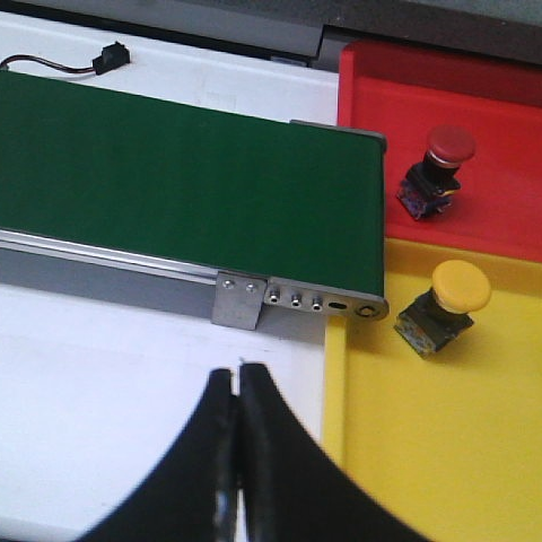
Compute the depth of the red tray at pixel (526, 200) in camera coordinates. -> Estimated at 51.3 cm.
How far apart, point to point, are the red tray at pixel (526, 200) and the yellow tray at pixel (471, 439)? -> About 24.5 cm apart.
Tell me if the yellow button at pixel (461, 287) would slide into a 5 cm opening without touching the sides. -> yes
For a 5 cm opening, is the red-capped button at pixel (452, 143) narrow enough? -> yes
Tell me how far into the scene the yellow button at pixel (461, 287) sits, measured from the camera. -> Roughly 36.0 cm.
